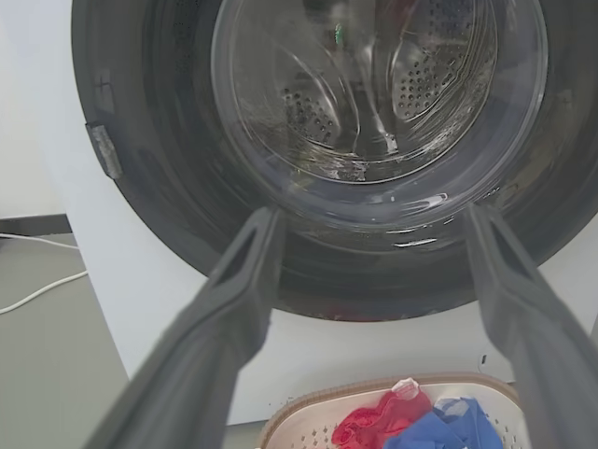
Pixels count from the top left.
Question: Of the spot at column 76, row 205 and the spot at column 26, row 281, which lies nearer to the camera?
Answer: spot at column 76, row 205

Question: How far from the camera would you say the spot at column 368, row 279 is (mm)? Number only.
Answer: 479

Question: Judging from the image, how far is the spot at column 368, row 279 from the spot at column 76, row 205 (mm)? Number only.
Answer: 287

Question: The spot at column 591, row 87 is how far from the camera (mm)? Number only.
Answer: 362

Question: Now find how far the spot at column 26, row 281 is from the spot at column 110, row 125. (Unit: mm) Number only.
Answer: 802

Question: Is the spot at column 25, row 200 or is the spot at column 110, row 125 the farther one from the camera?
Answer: spot at column 25, row 200

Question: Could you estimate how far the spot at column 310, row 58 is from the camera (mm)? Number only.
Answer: 433

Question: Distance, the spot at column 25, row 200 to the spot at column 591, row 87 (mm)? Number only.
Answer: 1179

